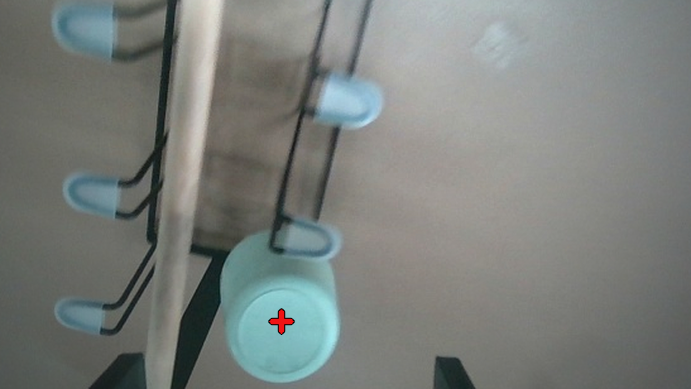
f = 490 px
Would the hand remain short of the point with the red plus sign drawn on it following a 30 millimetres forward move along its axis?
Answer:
Yep
